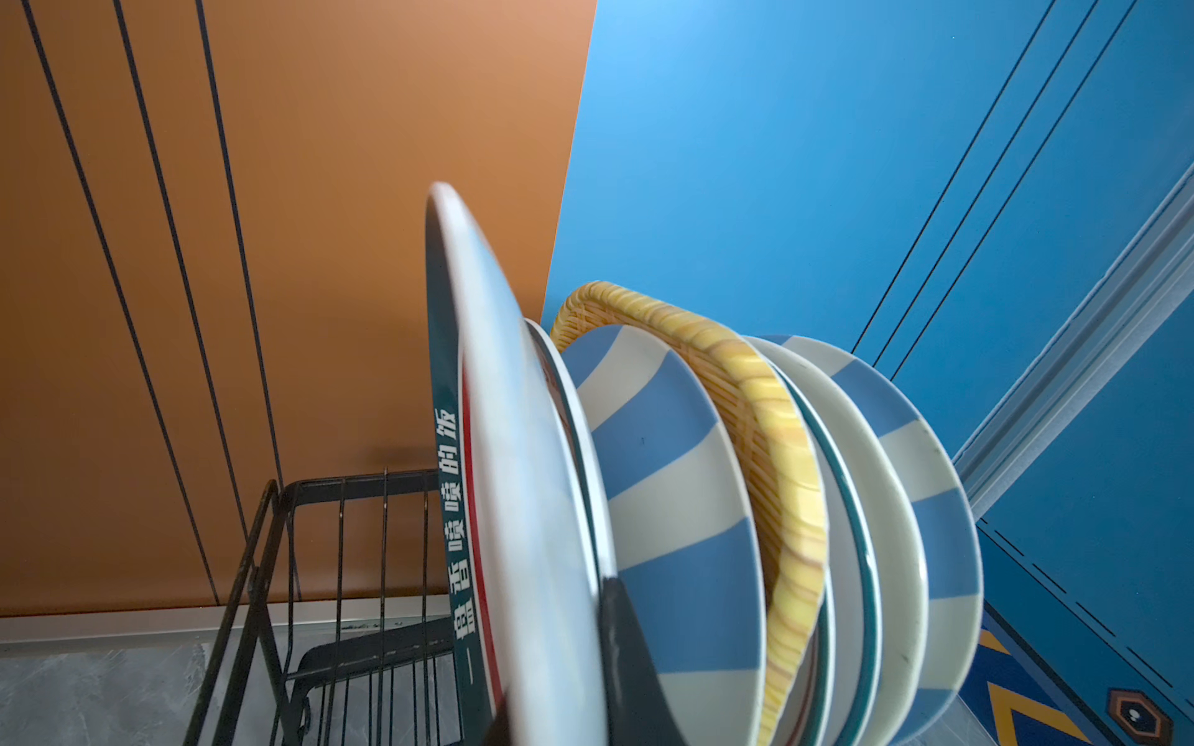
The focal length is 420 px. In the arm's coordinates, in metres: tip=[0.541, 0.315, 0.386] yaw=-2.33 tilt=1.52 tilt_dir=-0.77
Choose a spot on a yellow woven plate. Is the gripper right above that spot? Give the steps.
Yellow woven plate: at (762, 414)
Where the gripper would land: (578, 600)
Gap right in the picture ≈ 0.048 m
Gap up in the picture ≈ 0.040 m
Picture right, in the arm's axes = (cos(yaw), sin(yaw)) = (cos(-2.33), sin(-2.33)) = (-0.688, -0.725)
Picture up, in the arm's axes = (-sin(yaw), cos(yaw)) = (0.725, -0.688)
Move = gap right × picture right + gap up × picture up = 0.048 × (-0.688, -0.725) + 0.040 × (0.725, -0.688) = (-0.004, -0.062) m
Target = tip + move = (0.541, 0.315) + (-0.004, -0.062) = (0.537, 0.253) m
Distance to move = √((-0.004)² + (-0.062)²) = 0.062 m
Lined up (within 0.02 m)? 0.062 ≥ 0.02, so no
